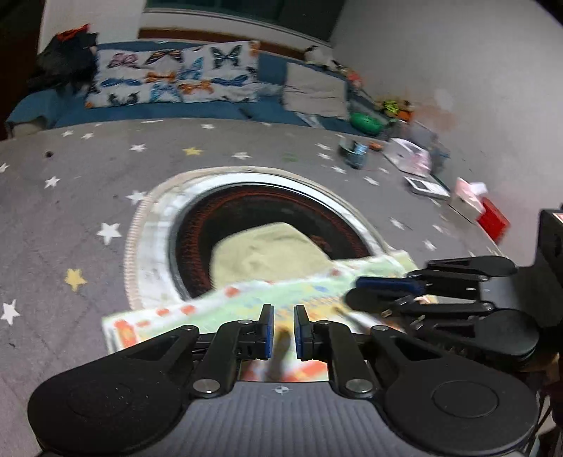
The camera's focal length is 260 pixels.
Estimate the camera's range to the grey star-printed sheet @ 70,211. 0.7 feet
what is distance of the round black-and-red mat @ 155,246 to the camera 0.7 feet
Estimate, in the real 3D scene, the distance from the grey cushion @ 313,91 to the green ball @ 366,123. 1.6 feet
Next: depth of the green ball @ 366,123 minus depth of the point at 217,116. 1.7 feet
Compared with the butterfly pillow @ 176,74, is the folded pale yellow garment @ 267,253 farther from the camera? No
